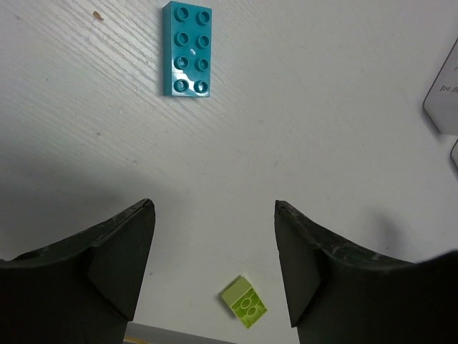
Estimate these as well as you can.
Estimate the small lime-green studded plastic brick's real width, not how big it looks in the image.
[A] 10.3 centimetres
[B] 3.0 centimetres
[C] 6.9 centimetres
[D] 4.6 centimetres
B
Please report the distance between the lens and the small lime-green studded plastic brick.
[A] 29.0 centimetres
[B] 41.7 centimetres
A
